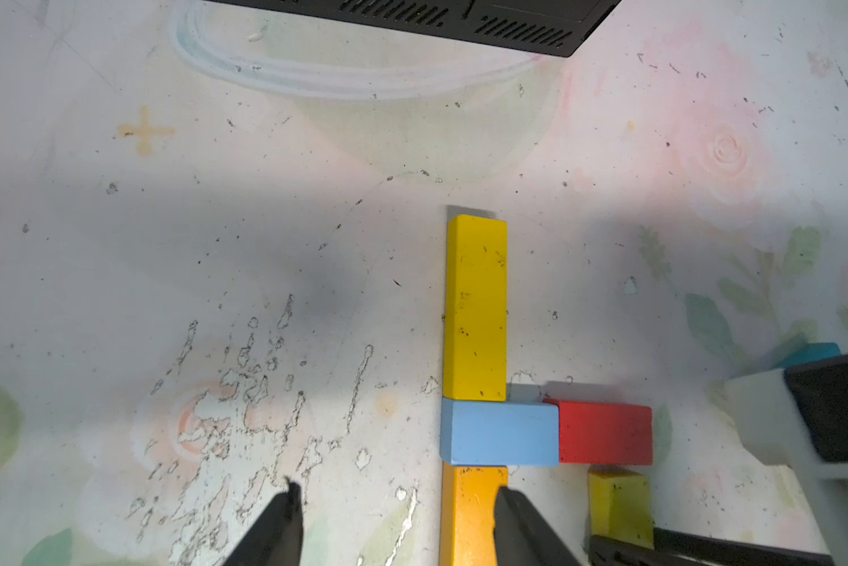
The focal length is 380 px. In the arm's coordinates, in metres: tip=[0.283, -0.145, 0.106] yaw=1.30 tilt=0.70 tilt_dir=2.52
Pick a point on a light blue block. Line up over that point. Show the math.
Light blue block: pixel (490, 434)
Where the gripper would land: (345, 419)
Error right in the image ≈ 0.069 m
Error up in the image ≈ -0.008 m
Image right, in the arm's axes = (cos(yaw), sin(yaw)) = (cos(1.30), sin(1.30)) = (0.267, 0.964)
Image up, in the arm's axes = (-sin(yaw), cos(yaw)) = (-0.964, 0.267)
Move = error right × image right + error up × image up = 0.069 × (0.267, 0.964) + (-0.008) × (-0.964, 0.267) = (0.026, 0.064) m
New position = tip + move = (0.283, -0.145) + (0.026, 0.064) = (0.309, -0.081) m
Distance to move = √(0.026² + 0.064²) = 0.069 m
Lined up already (within 0.02 m)? 0.069 ≥ 0.02, so no
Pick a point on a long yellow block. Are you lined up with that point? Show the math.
Long yellow block: pixel (622, 520)
Where the gripper would land: (345, 419)
Error right in the image ≈ 0.143 m
Error up in the image ≈ -0.052 m
Image right, in the arm's axes = (cos(yaw), sin(yaw)) = (cos(1.30), sin(1.30)) = (0.267, 0.964)
Image up, in the arm's axes = (-sin(yaw), cos(yaw)) = (-0.964, 0.267)
Move = error right × image right + error up × image up = 0.143 × (0.267, 0.964) + (-0.052) × (-0.964, 0.267) = (0.088, 0.124) m
New position = tip + move = (0.283, -0.145) + (0.088, 0.124) = (0.371, -0.021) m
Distance to move = √(0.088² + 0.124²) = 0.152 m
Lined up (within 0.02 m)? 0.152 ≥ 0.02, so no
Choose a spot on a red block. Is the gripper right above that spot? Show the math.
Red block: pixel (603, 430)
Where the gripper would land: (345, 419)
Error right in the image ≈ 0.135 m
Error up in the image ≈ -0.009 m
Image right, in the arm's axes = (cos(yaw), sin(yaw)) = (cos(1.30), sin(1.30)) = (0.267, 0.964)
Image up, in the arm's axes = (-sin(yaw), cos(yaw)) = (-0.964, 0.267)
Move = error right × image right + error up × image up = 0.135 × (0.267, 0.964) + (-0.009) × (-0.964, 0.267) = (0.045, 0.128) m
New position = tip + move = (0.283, -0.145) + (0.045, 0.128) = (0.328, -0.017) m
Distance to move = √(0.045² + 0.128²) = 0.136 m
Lined up (within 0.02 m)? 0.136 ≥ 0.02, so no
